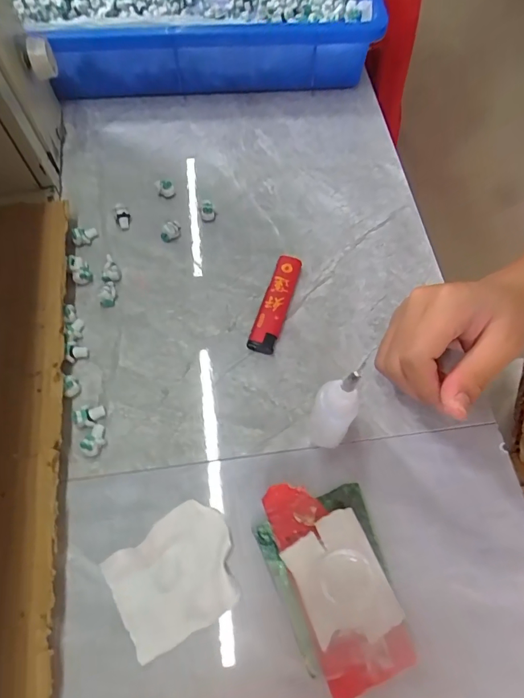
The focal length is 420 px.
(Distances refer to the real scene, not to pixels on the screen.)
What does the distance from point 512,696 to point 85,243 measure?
15.34 inches

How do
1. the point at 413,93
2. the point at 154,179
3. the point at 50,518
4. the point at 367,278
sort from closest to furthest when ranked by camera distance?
1. the point at 50,518
2. the point at 367,278
3. the point at 154,179
4. the point at 413,93

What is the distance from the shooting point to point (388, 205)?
35.8 centimetres

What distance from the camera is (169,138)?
390 mm

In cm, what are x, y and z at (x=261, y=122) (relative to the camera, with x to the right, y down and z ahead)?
(-0.1, -21.2, 39.7)

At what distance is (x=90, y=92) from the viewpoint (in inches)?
15.85

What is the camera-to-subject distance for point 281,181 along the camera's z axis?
365 millimetres

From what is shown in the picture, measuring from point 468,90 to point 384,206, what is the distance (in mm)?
1346

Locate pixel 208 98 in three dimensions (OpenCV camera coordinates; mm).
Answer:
(-51, -240, 405)

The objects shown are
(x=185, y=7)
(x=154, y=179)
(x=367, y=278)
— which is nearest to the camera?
(x=367, y=278)

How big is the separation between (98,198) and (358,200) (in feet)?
0.717

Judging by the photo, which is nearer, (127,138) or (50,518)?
(50,518)

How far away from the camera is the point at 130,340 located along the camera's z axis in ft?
0.985

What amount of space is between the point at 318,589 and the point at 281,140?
1.189 feet

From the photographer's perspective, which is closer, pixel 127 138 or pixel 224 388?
pixel 224 388

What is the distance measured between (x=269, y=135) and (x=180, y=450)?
29.4cm

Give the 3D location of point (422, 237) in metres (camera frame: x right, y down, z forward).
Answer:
(0.128, -0.089, 0.339)

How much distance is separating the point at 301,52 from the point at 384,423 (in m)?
0.330

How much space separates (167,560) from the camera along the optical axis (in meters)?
0.239

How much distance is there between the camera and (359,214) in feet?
1.154

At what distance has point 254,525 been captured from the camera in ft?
0.820

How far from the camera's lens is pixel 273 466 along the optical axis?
0.874 feet
